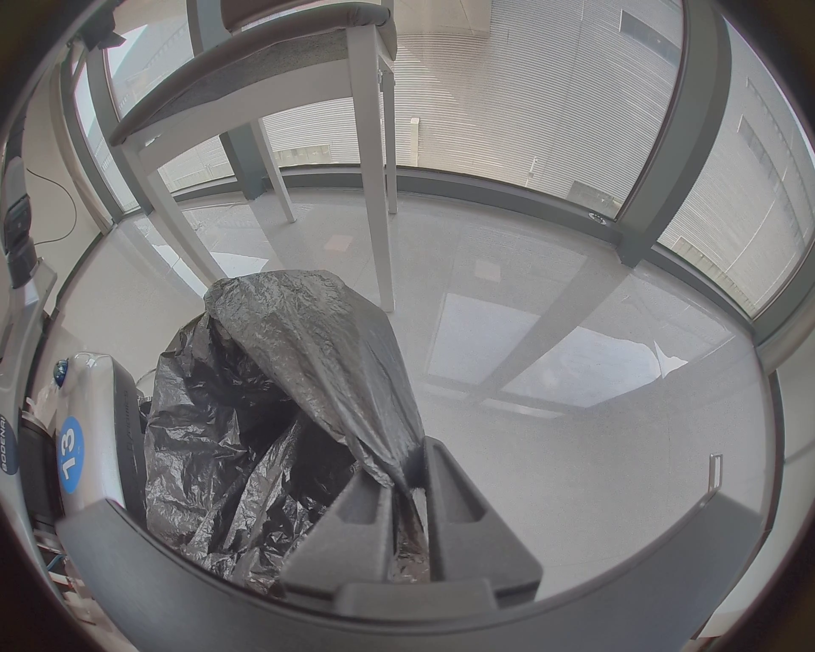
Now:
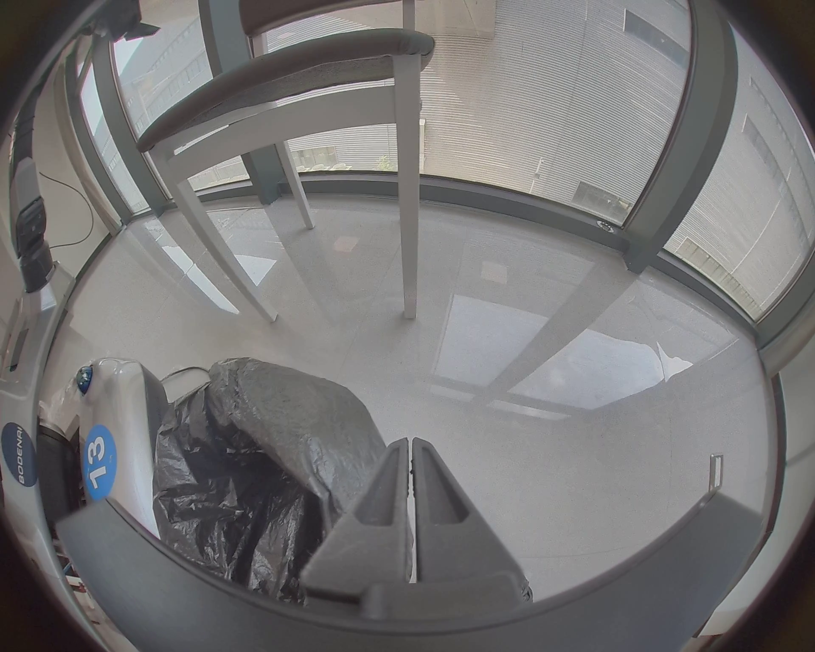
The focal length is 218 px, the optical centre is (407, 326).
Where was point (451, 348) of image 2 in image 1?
[441, 345]
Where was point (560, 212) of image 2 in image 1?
[553, 208]
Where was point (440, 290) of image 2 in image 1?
[430, 286]
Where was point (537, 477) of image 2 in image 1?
[531, 479]
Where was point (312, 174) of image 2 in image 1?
[298, 168]
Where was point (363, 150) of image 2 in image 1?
[353, 146]
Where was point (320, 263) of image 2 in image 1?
[308, 259]
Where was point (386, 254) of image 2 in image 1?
[375, 250]
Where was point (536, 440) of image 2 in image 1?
[530, 440]
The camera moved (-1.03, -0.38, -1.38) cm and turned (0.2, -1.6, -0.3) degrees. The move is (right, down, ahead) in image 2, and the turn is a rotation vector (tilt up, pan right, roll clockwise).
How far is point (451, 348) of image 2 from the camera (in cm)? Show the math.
Match in image 1: (441, 345)
Lens distortion: small
Without the rotation = (441, 345) rotated by (-0.2, 1.6, 0.3) degrees = (447, 346)
Disparity in x = 447 - 451 = -4 px, too small to triangulate
Estimated depth ≈ 41.2 cm
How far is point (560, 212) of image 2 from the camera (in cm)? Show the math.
Match in image 1: (553, 208)
Lens distortion: too large to triangulate
Estimated depth ≈ 58.8 cm
